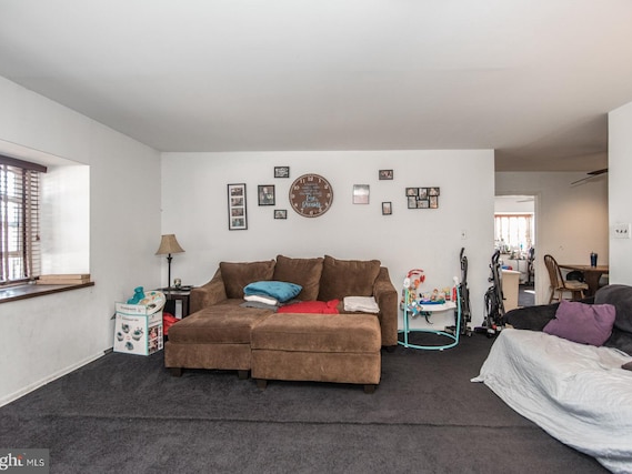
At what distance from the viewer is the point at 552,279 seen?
4.70 m

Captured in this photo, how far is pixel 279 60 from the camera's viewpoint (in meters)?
1.90

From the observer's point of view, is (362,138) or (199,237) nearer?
(362,138)

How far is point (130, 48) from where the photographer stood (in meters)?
1.81

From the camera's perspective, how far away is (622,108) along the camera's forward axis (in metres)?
2.50

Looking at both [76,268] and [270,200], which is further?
[270,200]

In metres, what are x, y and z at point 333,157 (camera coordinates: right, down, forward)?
(0.24, -1.04, 3.92)

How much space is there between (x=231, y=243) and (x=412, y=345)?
2533 millimetres

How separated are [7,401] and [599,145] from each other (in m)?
6.18

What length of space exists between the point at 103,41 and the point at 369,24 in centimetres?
148

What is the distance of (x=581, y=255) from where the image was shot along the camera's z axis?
497cm

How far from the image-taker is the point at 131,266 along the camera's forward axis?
3476 millimetres

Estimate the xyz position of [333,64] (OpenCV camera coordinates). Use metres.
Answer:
(0.12, -1.10, 1.93)

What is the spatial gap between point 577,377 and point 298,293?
237 cm

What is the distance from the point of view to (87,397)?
228 cm

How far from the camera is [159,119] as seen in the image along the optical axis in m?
2.91

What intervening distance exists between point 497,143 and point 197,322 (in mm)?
3748

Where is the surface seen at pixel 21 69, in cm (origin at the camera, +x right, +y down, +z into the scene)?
(-195, -112, 210)

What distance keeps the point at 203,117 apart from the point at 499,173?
4.69 m

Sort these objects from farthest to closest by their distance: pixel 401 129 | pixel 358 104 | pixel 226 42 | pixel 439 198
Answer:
pixel 439 198 → pixel 401 129 → pixel 358 104 → pixel 226 42

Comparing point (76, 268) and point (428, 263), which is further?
point (428, 263)

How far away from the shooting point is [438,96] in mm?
2334

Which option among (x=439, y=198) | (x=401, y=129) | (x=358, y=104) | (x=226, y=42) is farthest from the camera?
(x=439, y=198)
